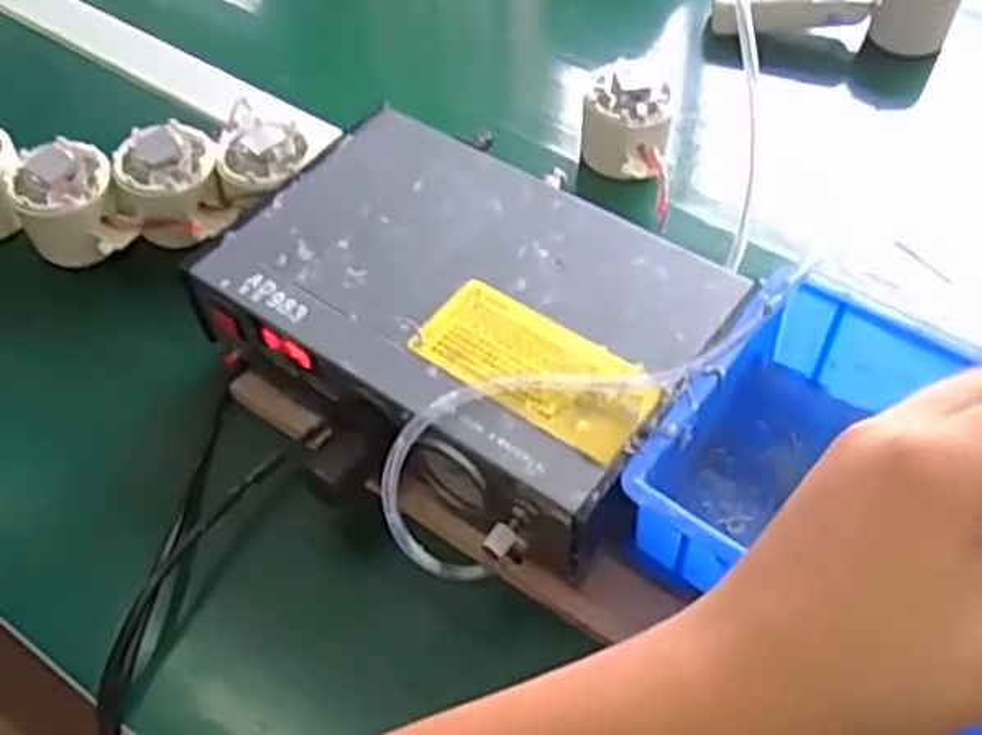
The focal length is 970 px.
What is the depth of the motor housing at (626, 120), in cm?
57.9
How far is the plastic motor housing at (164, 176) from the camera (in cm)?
54.7
